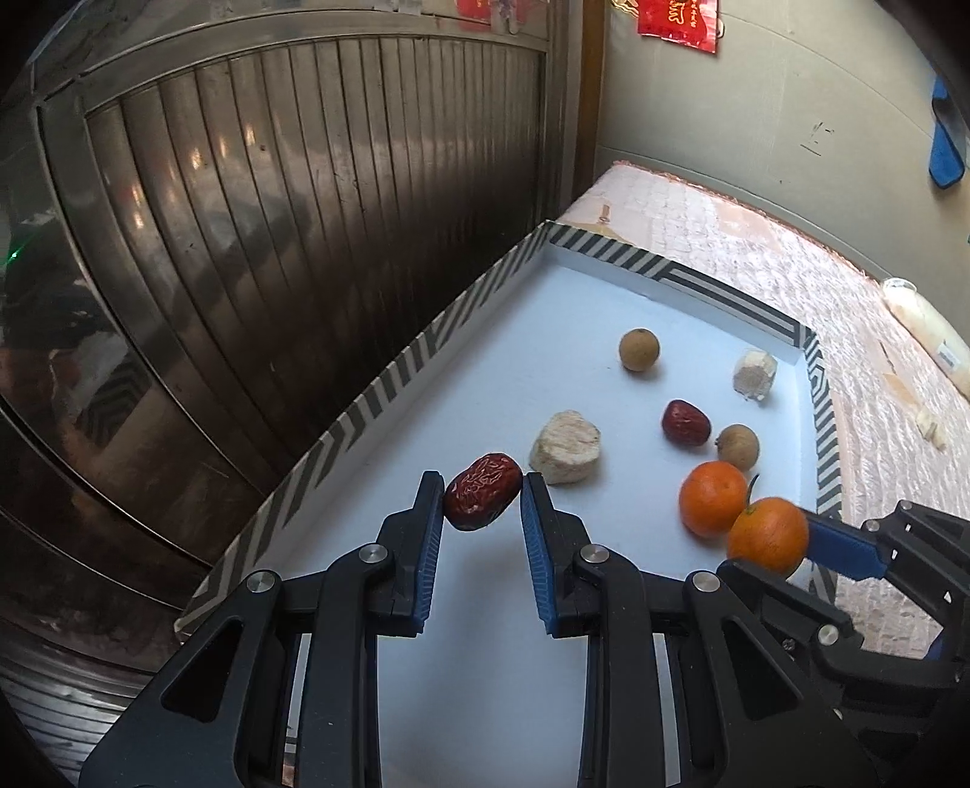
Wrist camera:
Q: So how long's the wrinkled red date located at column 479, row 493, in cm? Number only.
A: 2.8
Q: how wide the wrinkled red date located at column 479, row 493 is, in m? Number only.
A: 0.018
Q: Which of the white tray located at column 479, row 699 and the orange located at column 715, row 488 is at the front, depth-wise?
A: white tray
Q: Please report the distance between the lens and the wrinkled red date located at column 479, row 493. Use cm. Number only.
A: 11.2
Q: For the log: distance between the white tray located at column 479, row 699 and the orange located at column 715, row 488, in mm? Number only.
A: 126
